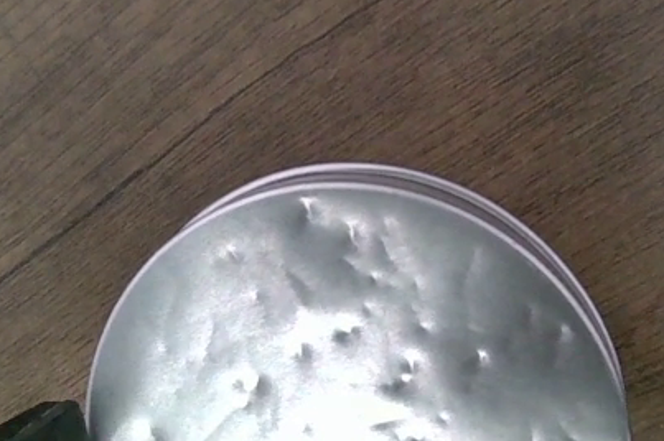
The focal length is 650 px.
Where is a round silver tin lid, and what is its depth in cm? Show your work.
Position in the image: (363, 392)
Edge pixels: (89, 384), (623, 384)
Size in the image = 623 − 89 = 534 px
Physical size ≈ 7.2 cm
Distance = focal length × physical size / size in the image = 650 × 7.2 / 534 = 8.8 cm
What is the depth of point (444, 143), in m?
0.099
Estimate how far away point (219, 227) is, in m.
0.083
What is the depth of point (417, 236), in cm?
7.9
